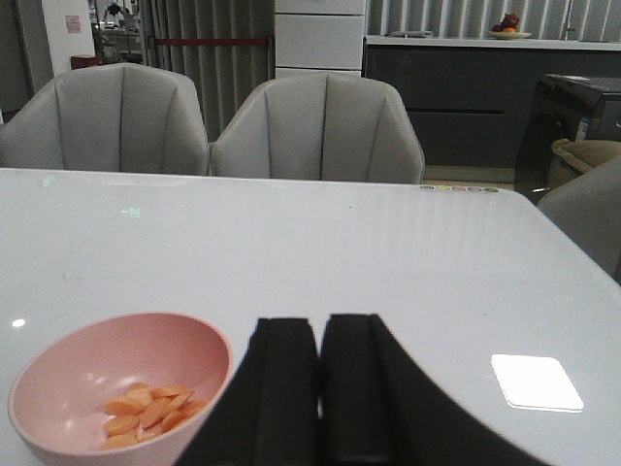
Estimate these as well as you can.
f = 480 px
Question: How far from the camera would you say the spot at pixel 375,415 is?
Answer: 8 cm

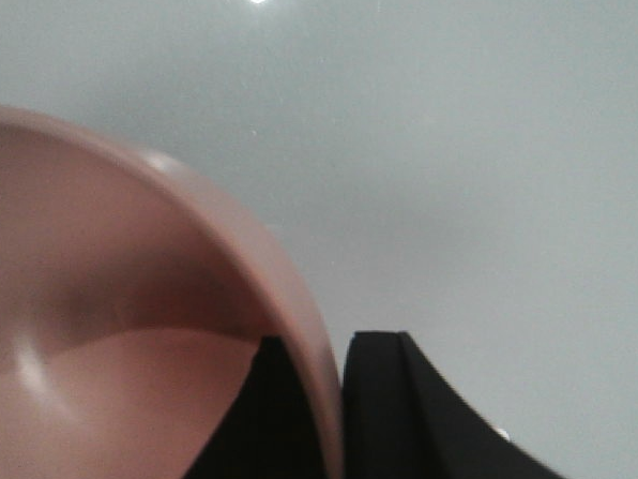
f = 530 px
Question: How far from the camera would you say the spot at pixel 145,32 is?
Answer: 27 cm

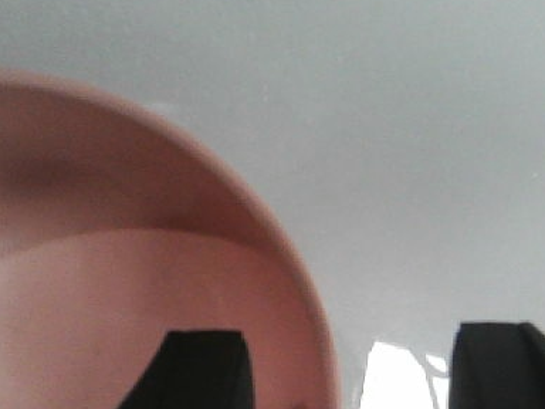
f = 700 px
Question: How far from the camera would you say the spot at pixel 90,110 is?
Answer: 17 cm

